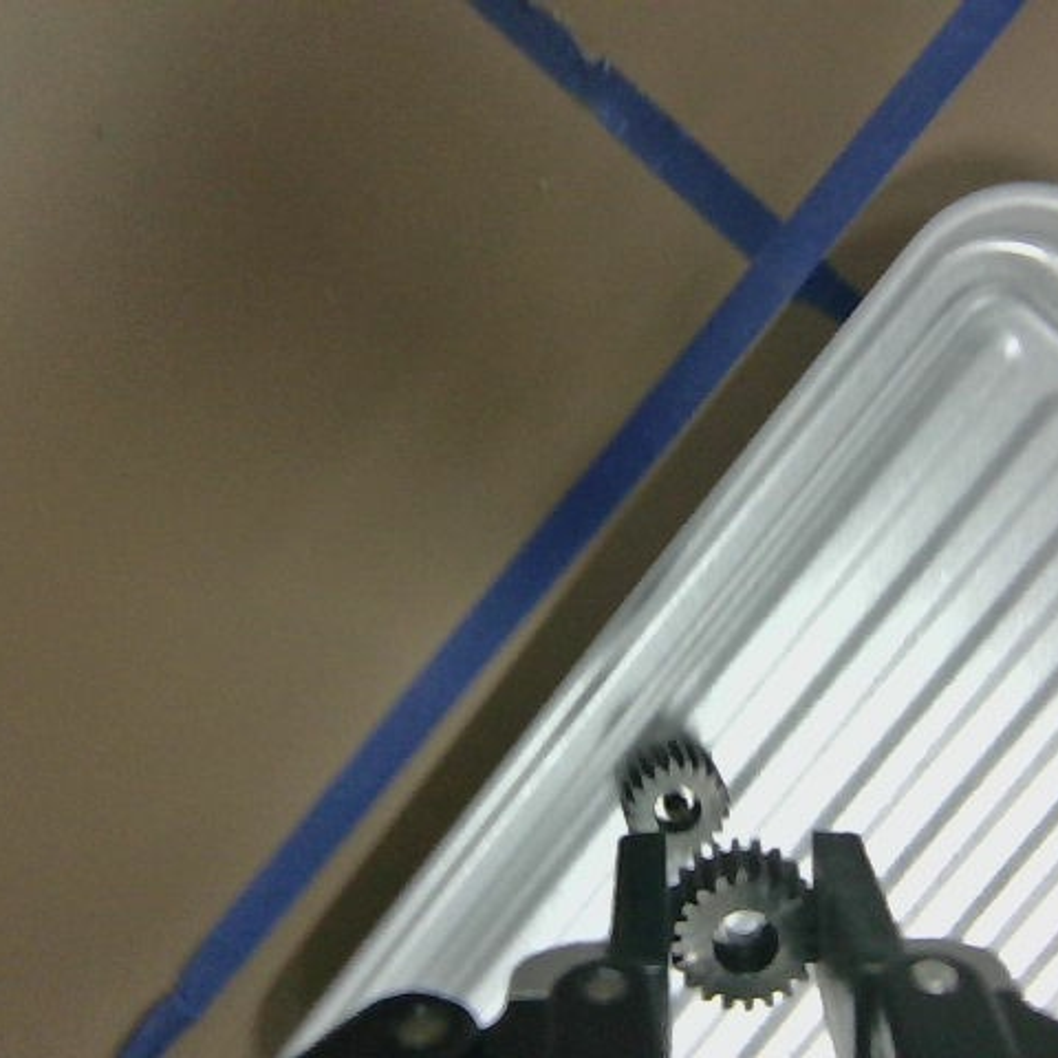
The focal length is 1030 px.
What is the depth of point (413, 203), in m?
0.199
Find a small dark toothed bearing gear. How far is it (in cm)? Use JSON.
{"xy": [743, 909], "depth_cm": 14.8}
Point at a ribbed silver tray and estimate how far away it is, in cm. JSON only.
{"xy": [1008, 616], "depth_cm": 21.5}
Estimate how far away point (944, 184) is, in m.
0.204
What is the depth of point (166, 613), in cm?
20.7
